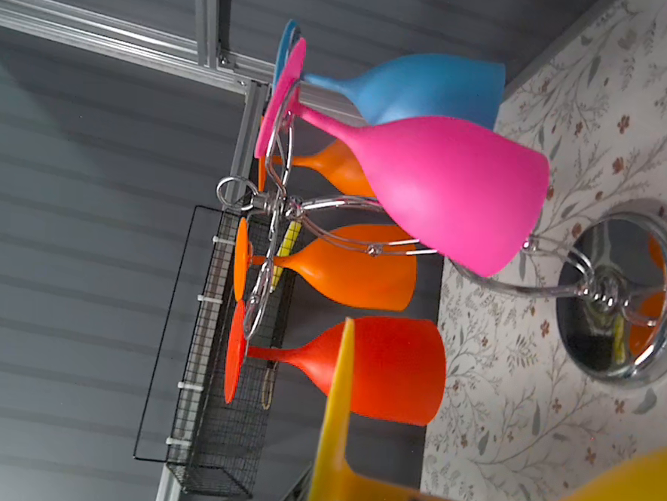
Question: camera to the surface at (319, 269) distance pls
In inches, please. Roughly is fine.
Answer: 19 in.

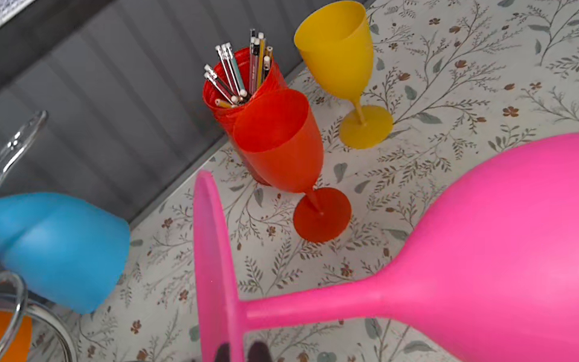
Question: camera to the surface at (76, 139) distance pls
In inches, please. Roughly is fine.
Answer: 22 in.

